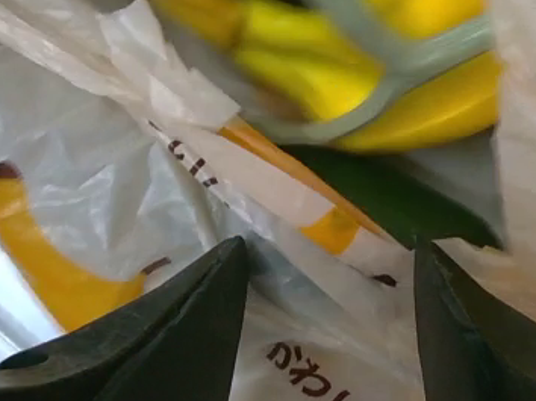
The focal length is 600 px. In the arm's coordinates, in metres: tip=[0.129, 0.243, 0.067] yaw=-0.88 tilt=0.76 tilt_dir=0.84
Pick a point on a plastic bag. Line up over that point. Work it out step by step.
Plastic bag: pixel (123, 192)
Where the gripper would land: (328, 255)
Gap right in the image ≈ -0.051 m
Gap up in the image ≈ 0.016 m
Image right, in the arm's axes = (cos(yaw), sin(yaw)) = (cos(-0.88), sin(-0.88)) = (0.637, -0.771)
Image up, in the arm's axes = (-sin(yaw), cos(yaw)) = (0.771, 0.637)
Move = gap right × image right + gap up × image up = -0.051 × (0.637, -0.771) + 0.016 × (0.771, 0.637) = (-0.020, 0.050) m
Goal = tip + move = (0.129, 0.243) + (-0.020, 0.050) = (0.109, 0.293) m
Length of the move = √((-0.020)² + 0.050²) = 0.054 m
Already lined up (within 0.02 m)? 0.054 ≥ 0.02, so no
